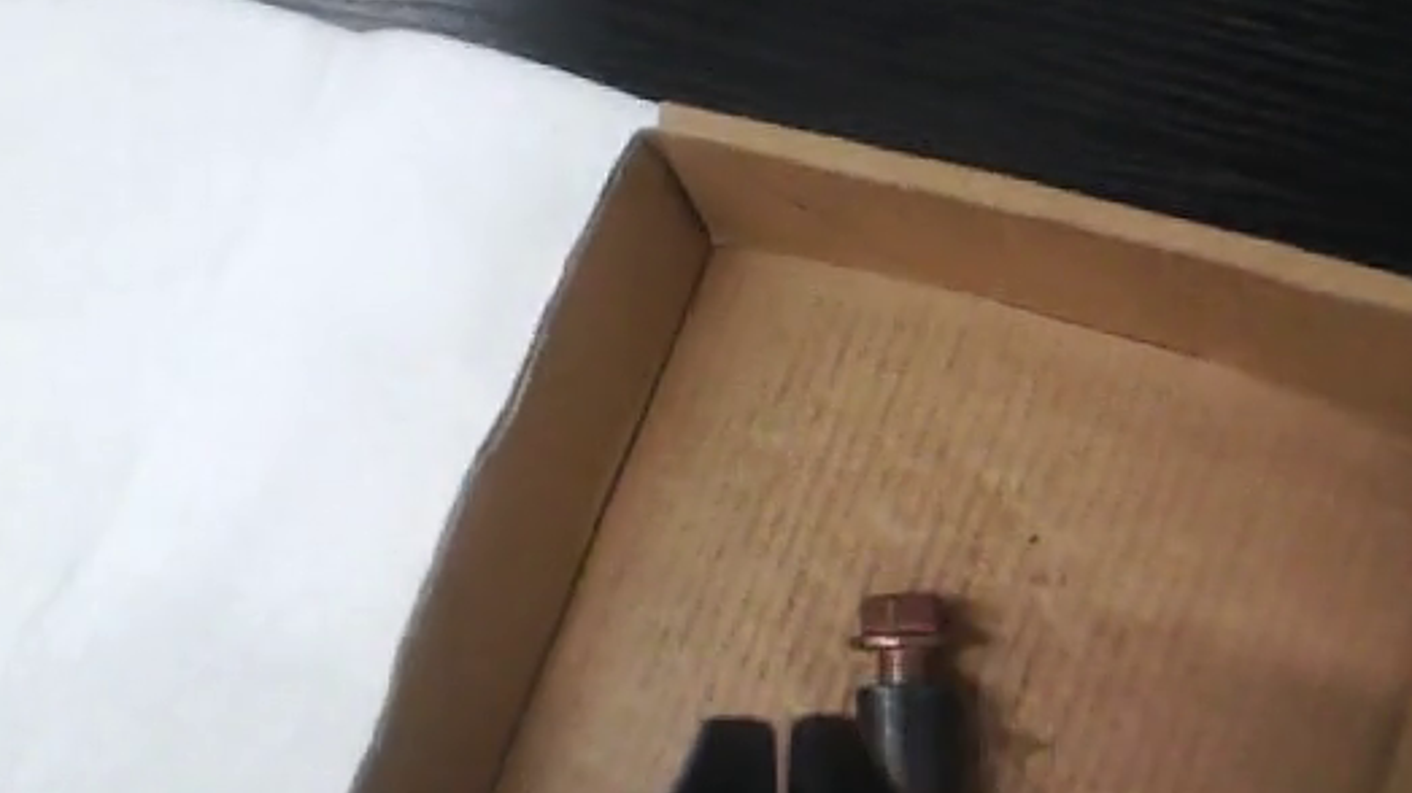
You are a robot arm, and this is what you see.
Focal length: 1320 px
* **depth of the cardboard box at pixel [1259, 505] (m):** 0.23
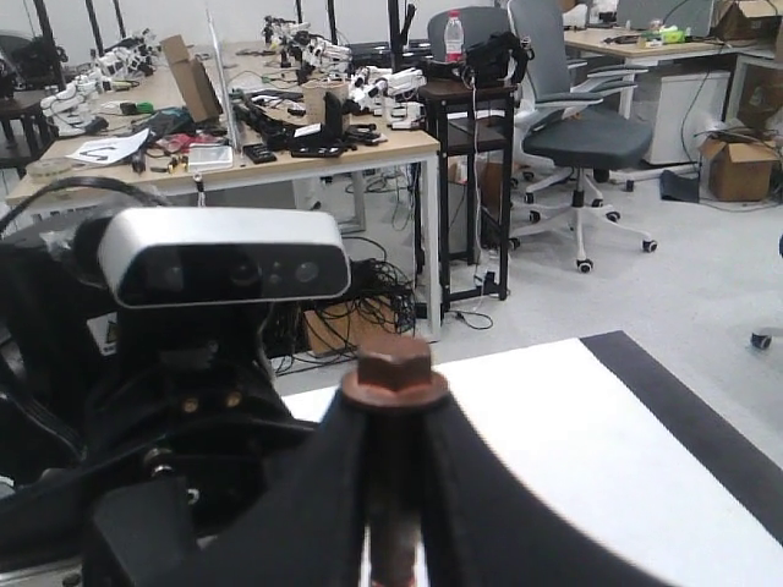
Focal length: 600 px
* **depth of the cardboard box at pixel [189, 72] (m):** 2.00
